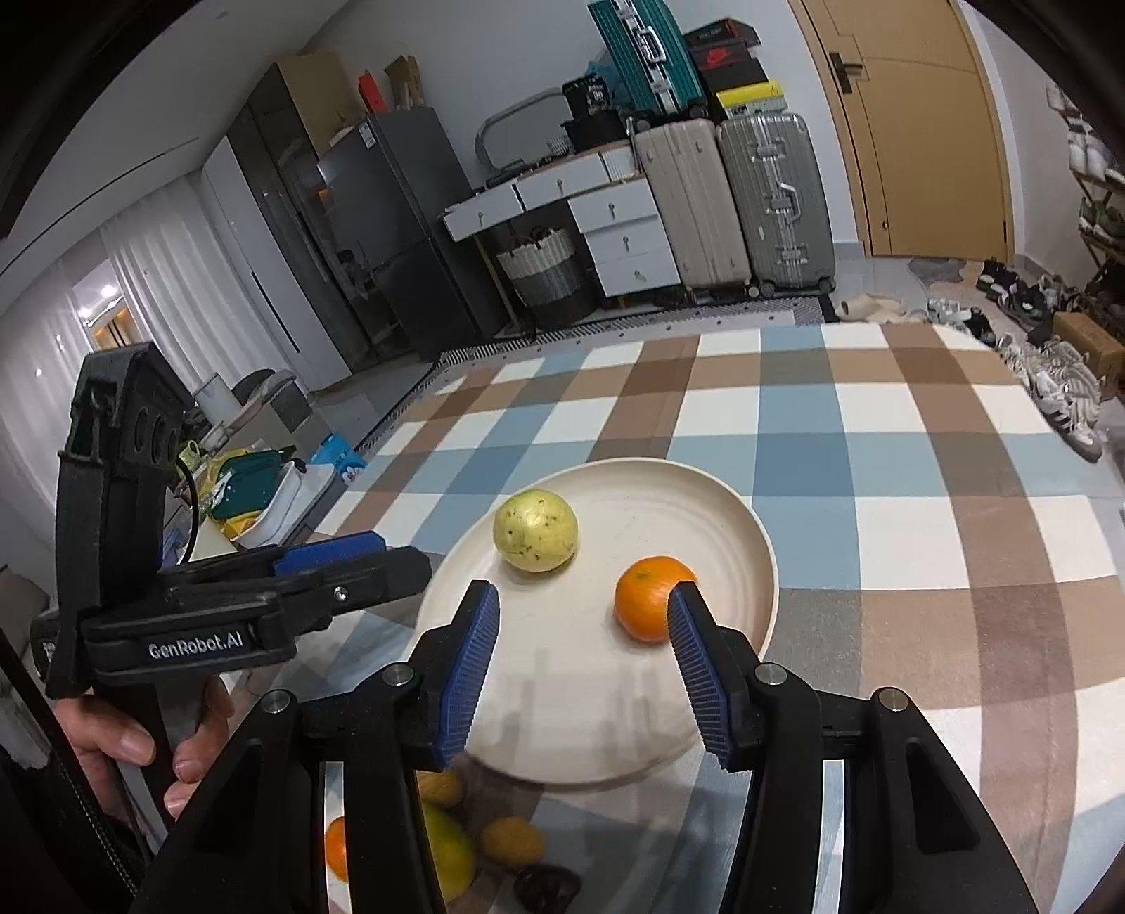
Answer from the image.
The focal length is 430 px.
So the gripper opens to 27 mm. Is the large yellow-green fruit at (533, 525) narrow enough for it?

no

Picture-wise, does getting the large yellow-green fruit at (533, 525) to the cream plate at (580, 702) require moving it down or up?

down

Using the wrist camera's axes, express the position of the large yellow-green fruit at (533, 525) relative to the orange at (646, 585) as left/right, up/down and forward/back distances.

56 mm left, 23 mm up, 46 mm forward

